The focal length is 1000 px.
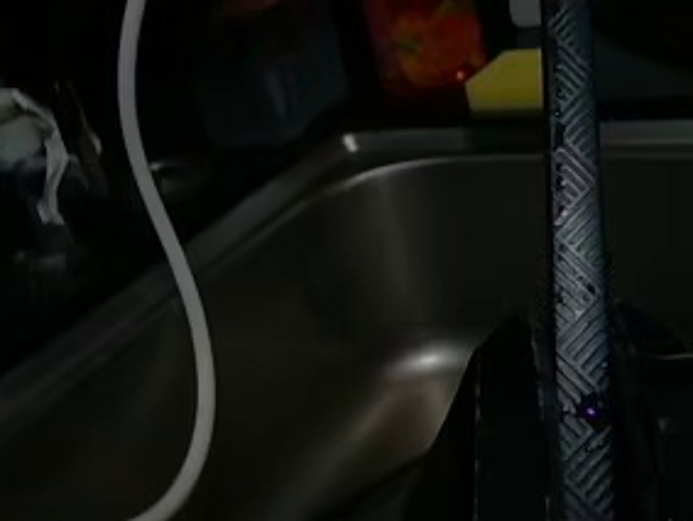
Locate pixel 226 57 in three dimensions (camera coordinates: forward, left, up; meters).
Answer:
(0.746, 0.087, 0.152)

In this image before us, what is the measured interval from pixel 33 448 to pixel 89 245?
14.7 cm

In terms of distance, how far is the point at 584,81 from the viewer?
0.301ft

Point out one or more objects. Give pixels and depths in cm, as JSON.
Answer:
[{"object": "patterned chopstick", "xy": [566, 108], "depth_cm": 9.2}]

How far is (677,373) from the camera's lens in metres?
0.086

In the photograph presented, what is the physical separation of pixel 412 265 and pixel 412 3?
0.685ft

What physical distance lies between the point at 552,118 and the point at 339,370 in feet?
2.160

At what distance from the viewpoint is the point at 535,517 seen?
0.243 ft

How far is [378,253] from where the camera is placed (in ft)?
2.444

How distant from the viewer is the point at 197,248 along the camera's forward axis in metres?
0.660

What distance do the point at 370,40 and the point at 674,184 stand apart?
0.289 metres

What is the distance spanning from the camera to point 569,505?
78 millimetres

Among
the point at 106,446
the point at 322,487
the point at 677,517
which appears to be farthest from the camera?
the point at 322,487

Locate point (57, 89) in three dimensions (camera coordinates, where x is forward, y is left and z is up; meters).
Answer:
(0.572, 0.160, 0.097)

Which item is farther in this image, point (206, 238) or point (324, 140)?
point (324, 140)

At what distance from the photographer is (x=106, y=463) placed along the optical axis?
588mm

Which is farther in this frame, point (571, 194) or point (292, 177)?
point (292, 177)

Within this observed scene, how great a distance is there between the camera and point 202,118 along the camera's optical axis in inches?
31.07
